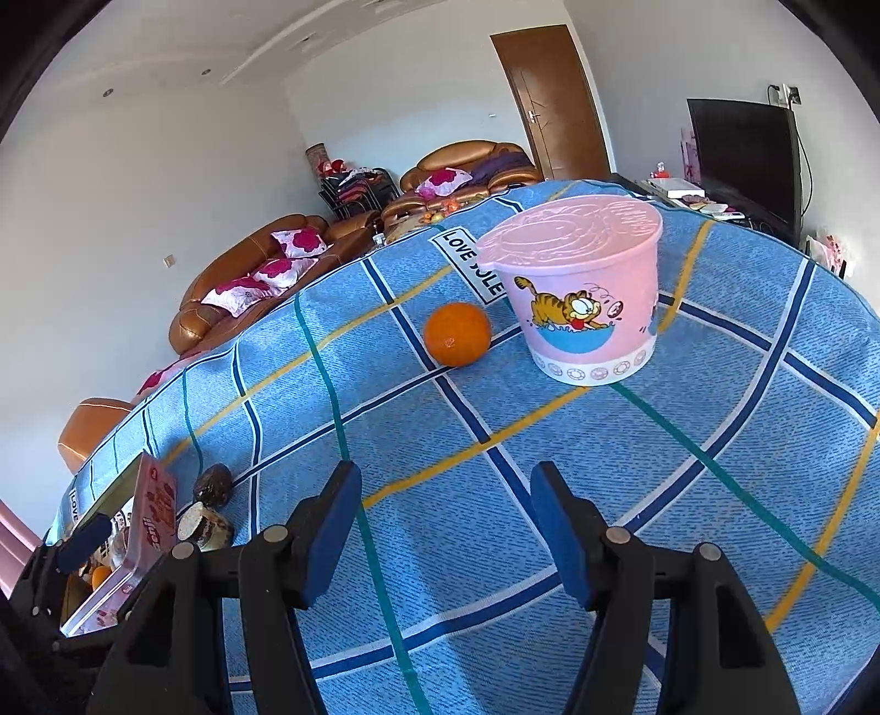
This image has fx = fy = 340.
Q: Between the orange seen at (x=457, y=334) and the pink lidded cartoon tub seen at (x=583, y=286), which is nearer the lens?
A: The pink lidded cartoon tub, it seems.
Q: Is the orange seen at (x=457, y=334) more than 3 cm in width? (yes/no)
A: Yes
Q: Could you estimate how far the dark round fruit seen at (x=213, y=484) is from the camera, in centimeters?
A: It's 19.7 cm away.
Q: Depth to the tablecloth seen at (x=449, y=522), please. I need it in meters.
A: Approximately 0.147 m.
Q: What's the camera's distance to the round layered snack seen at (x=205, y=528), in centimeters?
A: Around 16.0 cm.
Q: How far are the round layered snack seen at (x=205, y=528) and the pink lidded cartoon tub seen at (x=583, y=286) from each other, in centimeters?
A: Around 25.4 cm.
